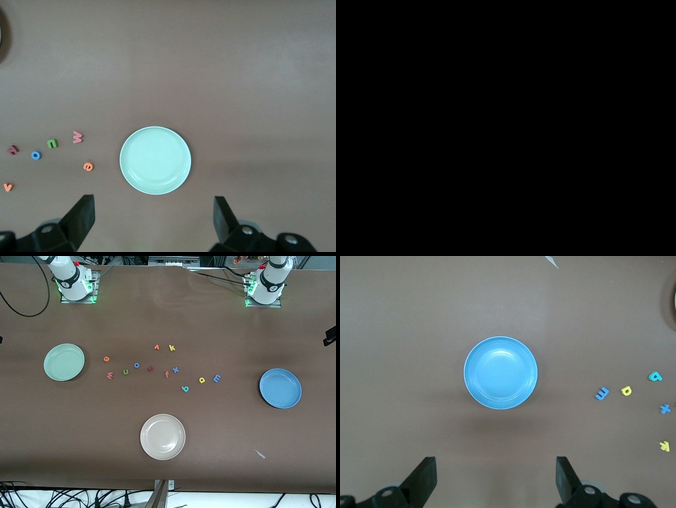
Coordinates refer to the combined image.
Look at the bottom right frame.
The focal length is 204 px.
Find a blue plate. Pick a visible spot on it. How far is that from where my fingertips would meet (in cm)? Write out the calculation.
Where the fingertips would meet: pixel (496, 461), depth: about 16.4 cm
Blue plate: pixel (500, 372), depth: about 56.4 cm
Forward = object depth - fingertip depth = 56.4 - 16.4 = 40.0 cm
Right of the fingertips: about -1.5 cm
Down from the fingertips: about -9.4 cm
Distance = sqrt(forward^2 + right^2 + down^2) = sqrt(40.0^2 + (-1.5)^2 + (-9.4)^2) = 41.1 cm
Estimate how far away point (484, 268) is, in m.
0.521
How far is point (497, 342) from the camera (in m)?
0.543
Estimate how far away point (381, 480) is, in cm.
61.8
